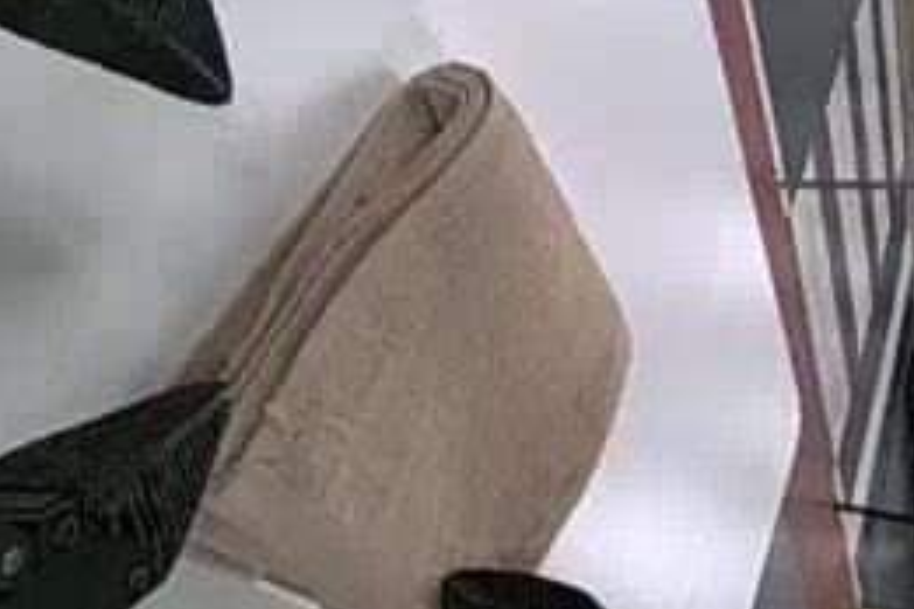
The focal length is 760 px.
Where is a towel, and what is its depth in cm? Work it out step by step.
Pixel: (418, 344)
Edges: (273, 582), (561, 199)
Size in pixels = √((561 − 273)² + (582 − 199)²) = 479 px
Actual size ≈ 18.3 cm
Distance = focal length × actual size ÷ size in pixels = 760 × 18.3 ÷ 479 = 29.0 cm
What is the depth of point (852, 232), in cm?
498.9
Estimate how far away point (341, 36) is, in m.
0.282
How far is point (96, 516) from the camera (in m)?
0.134
